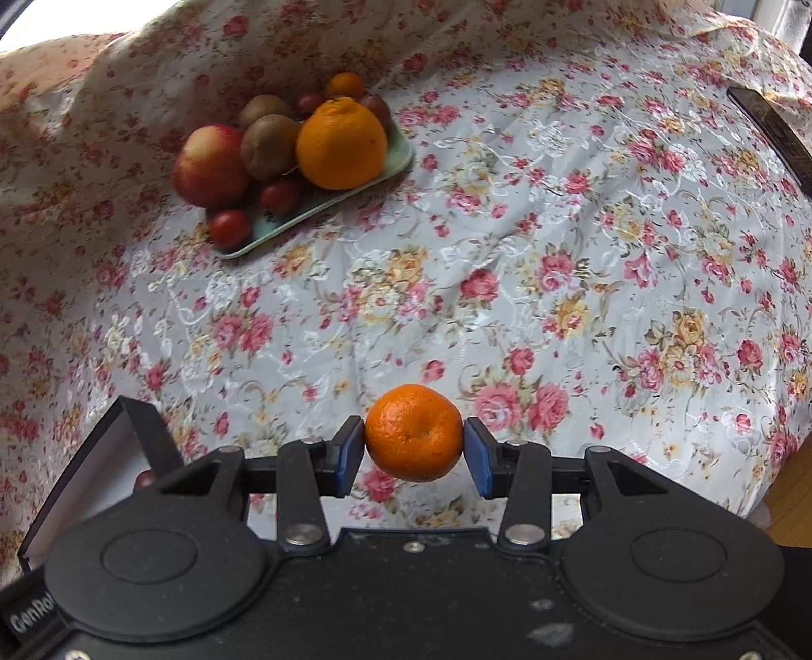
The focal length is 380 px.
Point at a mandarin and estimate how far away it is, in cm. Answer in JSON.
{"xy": [414, 432], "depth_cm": 12.2}
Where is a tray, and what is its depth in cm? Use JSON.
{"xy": [396, 157], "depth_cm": 27.2}
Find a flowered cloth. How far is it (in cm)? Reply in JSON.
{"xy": [558, 253], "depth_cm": 23.2}
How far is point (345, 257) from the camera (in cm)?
25.6
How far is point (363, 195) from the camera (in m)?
0.276
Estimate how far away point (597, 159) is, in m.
0.254
